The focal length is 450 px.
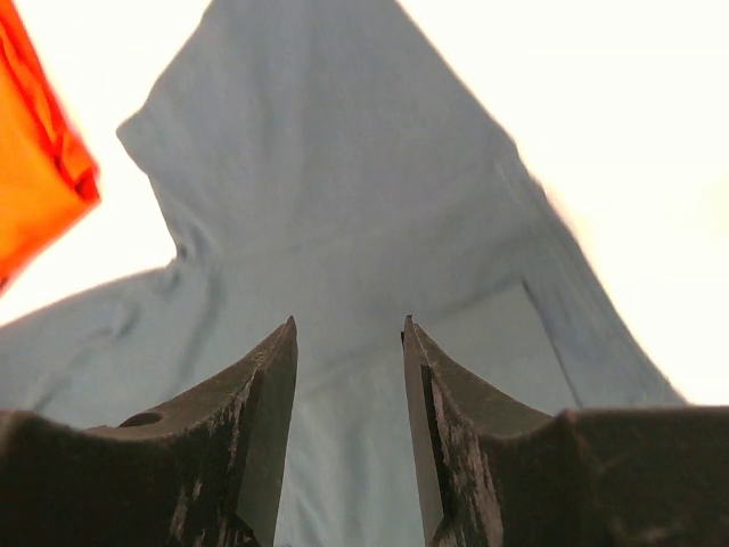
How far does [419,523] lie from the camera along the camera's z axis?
26.8cm

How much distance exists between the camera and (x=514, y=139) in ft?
0.723

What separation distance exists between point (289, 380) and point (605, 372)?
167 millimetres

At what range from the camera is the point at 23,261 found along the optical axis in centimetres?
34.9

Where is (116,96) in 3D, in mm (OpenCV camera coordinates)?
(-171, -123, 302)

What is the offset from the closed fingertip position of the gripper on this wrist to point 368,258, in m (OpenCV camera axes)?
(0.007, -0.030, 0.107)

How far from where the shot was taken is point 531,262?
0.226m

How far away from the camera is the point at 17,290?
1.221 ft

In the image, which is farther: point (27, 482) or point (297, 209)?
point (297, 209)

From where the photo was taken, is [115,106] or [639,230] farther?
[115,106]

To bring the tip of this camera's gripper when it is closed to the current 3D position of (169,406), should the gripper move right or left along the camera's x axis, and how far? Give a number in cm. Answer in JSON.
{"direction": "left", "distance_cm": 3.2}

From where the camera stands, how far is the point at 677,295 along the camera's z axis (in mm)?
206

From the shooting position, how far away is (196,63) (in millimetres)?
273

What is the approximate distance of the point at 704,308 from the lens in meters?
0.203

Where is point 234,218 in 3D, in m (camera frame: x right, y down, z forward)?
(-0.084, -0.036, 0.281)

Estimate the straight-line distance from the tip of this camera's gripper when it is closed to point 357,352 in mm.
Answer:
121

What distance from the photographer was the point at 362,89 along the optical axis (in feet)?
0.787

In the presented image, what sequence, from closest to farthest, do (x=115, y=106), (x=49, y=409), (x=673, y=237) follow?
(x=673, y=237) < (x=115, y=106) < (x=49, y=409)

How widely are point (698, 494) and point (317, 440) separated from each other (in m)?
0.276

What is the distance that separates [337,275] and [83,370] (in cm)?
24.4

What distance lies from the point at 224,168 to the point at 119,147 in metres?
0.093

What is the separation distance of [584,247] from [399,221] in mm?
95

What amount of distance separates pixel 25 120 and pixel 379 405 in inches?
12.35

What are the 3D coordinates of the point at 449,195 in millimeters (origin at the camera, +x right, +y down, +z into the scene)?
(43, -42, 234)

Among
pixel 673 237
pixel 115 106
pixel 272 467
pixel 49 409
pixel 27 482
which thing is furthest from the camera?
pixel 49 409

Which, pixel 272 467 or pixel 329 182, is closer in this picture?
pixel 272 467

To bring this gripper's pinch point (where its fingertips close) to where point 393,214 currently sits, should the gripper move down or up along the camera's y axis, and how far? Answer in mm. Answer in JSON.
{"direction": "up", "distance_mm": 53}
